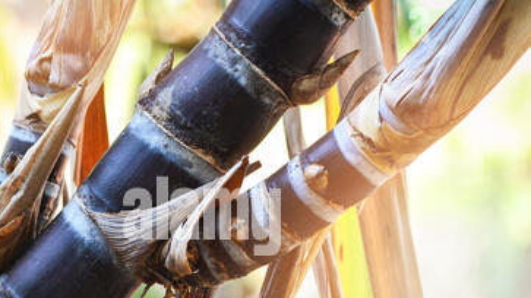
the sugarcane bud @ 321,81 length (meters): 0.028
